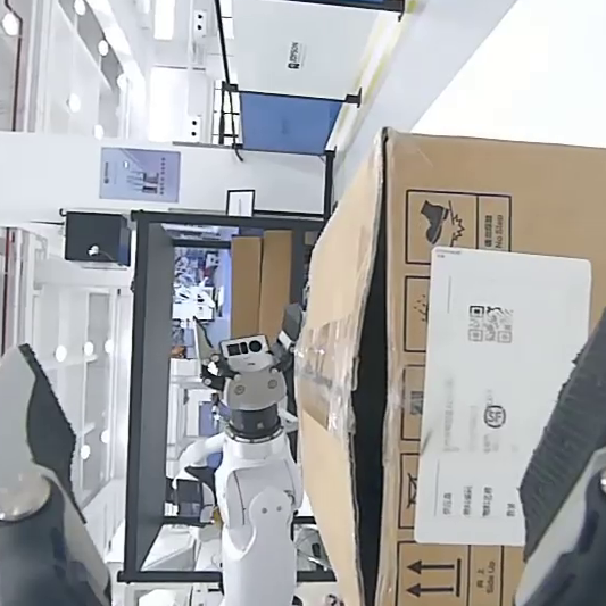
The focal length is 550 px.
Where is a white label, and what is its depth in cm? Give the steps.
Pixel: (507, 316)
Edge pixels: (493, 543), (512, 253)
Size in pixels = √((512 − 493)² + (543 − 253)²) = 291 px
Actual size ≈ 14.6 cm
Depth = focal length × actual size ÷ size in pixels = 550 × 14.6 ÷ 291 = 27.6 cm
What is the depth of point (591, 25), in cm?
37.8
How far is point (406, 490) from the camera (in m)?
0.27
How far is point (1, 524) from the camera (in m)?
0.07
